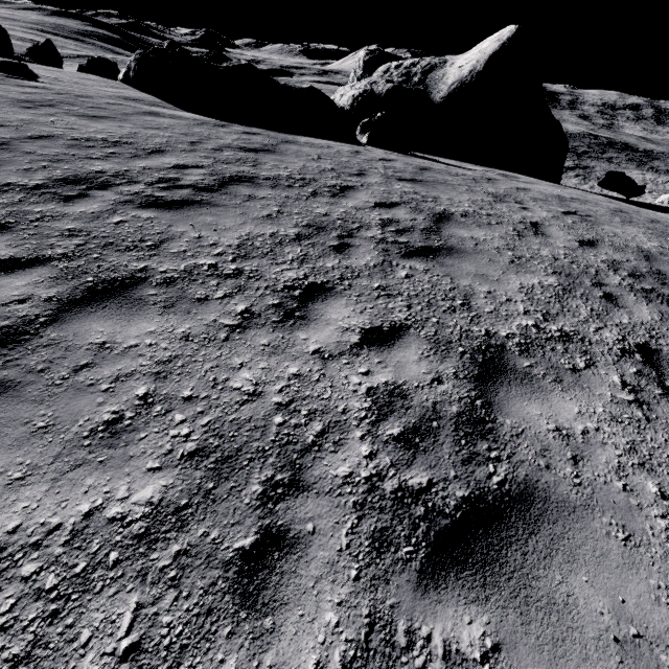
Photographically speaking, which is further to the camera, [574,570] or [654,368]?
[654,368]

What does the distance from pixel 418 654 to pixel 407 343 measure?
2.44 meters

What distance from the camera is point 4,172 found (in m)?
5.37

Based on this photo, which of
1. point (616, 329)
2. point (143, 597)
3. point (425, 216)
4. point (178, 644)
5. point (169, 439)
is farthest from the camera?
point (425, 216)

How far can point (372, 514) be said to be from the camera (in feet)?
7.23

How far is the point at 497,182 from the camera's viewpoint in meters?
10.1

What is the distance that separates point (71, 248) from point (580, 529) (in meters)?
5.72

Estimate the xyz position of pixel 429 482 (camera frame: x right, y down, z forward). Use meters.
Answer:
(0.69, 1.07, 2.43)

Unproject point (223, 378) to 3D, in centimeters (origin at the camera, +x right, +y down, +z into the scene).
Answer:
(-96, 38, 288)

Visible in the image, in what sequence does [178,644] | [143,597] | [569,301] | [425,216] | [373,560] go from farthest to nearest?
[425,216] → [569,301] → [373,560] → [143,597] → [178,644]

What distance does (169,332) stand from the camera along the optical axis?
3213mm

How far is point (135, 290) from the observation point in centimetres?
363

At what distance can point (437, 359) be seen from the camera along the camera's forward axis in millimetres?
3449

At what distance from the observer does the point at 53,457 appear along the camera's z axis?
221 centimetres

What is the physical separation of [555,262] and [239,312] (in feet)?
17.6

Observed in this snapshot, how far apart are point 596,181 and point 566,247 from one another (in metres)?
47.0

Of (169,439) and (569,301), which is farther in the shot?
(569,301)

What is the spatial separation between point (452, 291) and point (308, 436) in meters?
2.99

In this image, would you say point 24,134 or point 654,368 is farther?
point 24,134

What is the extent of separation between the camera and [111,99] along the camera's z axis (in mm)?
10422

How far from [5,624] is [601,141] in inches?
3169

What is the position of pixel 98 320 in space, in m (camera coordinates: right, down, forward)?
(-2.26, -0.14, 3.21)

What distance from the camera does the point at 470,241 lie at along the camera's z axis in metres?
5.92
